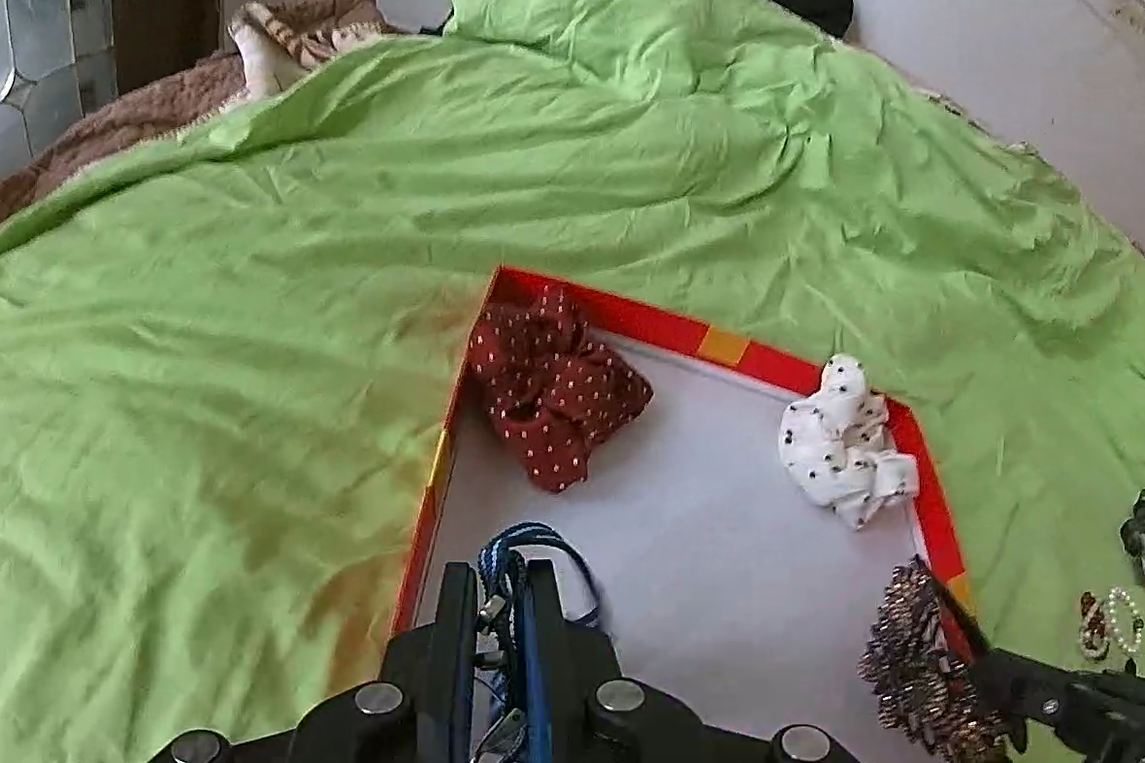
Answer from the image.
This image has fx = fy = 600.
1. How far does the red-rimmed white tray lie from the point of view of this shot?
~296 mm
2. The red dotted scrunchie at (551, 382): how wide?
~70 mm
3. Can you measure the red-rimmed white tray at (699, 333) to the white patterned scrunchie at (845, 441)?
~94 mm
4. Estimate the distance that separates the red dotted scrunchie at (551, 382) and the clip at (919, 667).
~185 mm
